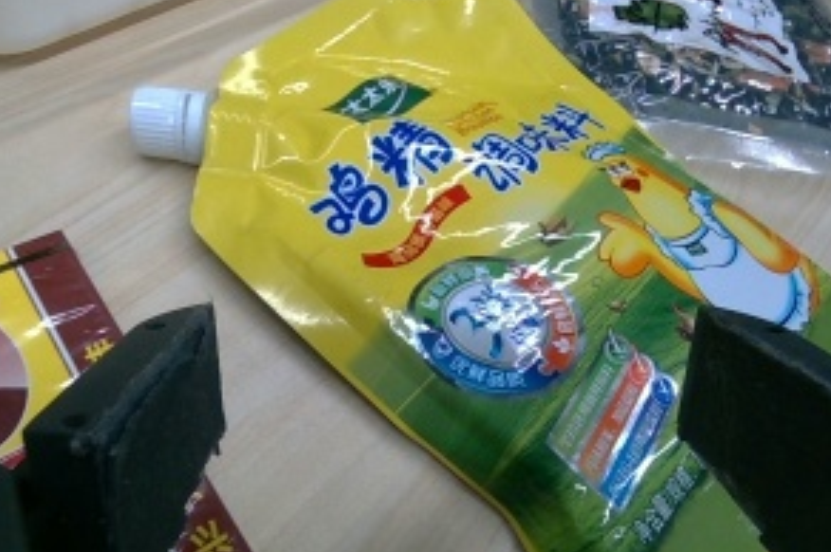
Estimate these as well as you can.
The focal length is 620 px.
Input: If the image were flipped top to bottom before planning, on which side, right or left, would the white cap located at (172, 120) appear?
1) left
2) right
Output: 1)
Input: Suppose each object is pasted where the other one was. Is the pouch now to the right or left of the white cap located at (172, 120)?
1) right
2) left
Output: 2)
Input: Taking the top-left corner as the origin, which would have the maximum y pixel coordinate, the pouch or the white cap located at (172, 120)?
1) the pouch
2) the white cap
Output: 1)
